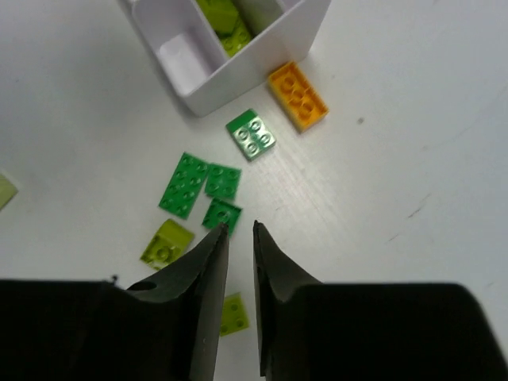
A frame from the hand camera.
Ranking the objects by how close they appear to the image's bottom edge, closest first, does the loose lime brick at (167, 242) rank above the orange lego at (297, 96)?
[a] no [b] yes
[b] yes
If you cut the photo in half but wanted to keep the loose lime brick at (167, 242), which half would you keep, right or left?
[a] left [b] right
[a] left
Does dragging the loose lime brick at (167, 242) rightward take it away from the middle of the image?
[a] yes [b] no
[b] no
